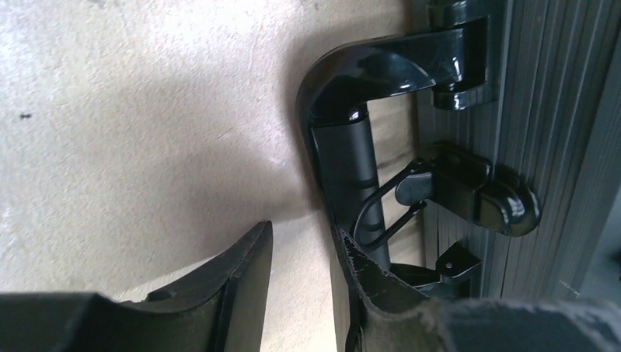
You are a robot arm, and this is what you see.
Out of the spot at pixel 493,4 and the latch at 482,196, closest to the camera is the spot at pixel 493,4.
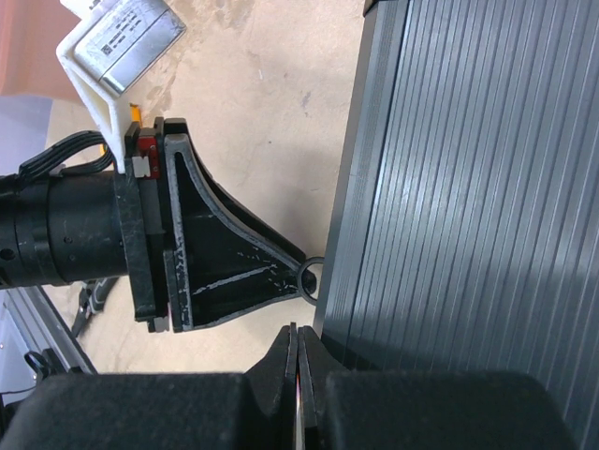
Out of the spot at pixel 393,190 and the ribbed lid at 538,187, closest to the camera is the ribbed lid at 538,187.
